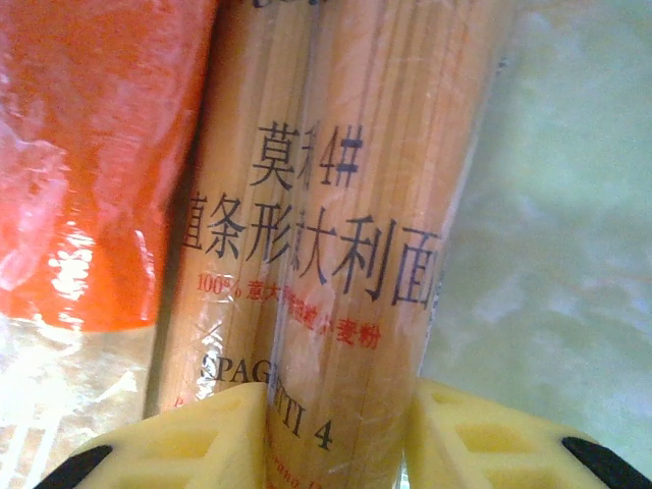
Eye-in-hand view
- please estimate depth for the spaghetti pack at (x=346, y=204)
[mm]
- 76 millimeters
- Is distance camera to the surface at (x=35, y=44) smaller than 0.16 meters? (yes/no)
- Yes
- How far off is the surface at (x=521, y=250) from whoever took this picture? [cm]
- 9.8 centimeters
